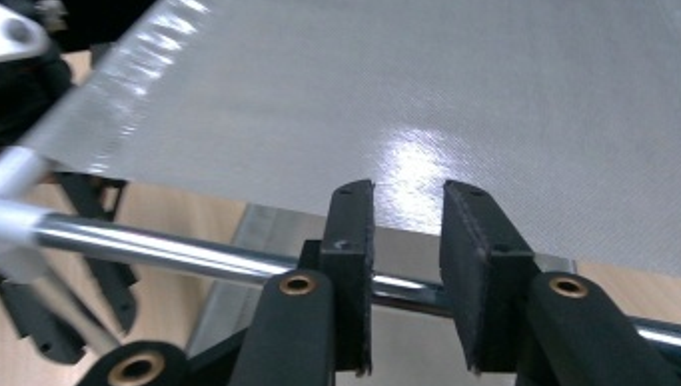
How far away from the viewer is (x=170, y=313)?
31.4cm

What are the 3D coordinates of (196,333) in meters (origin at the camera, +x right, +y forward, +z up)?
(-0.098, 0.304, -0.095)

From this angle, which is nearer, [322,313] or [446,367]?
[322,313]

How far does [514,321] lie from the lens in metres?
0.073

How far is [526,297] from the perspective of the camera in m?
0.071

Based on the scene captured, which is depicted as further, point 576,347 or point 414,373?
point 414,373

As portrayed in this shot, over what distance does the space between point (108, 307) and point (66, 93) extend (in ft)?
0.297

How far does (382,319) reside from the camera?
0.309 metres

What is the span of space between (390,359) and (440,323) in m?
0.044

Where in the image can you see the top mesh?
[442,73]

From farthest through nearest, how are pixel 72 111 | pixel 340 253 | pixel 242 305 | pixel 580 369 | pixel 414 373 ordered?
pixel 242 305 > pixel 414 373 > pixel 72 111 > pixel 340 253 > pixel 580 369

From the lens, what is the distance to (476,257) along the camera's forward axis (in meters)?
0.074

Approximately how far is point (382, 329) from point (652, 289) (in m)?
0.212

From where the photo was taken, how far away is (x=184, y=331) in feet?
1.003

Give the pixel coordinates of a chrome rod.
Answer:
(142,245)

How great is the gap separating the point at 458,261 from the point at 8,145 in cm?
18.2

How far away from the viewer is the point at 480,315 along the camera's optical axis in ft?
0.241

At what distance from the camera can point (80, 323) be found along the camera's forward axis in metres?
0.172

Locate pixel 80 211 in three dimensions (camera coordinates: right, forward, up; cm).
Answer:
(-10.9, 18.9, -0.7)
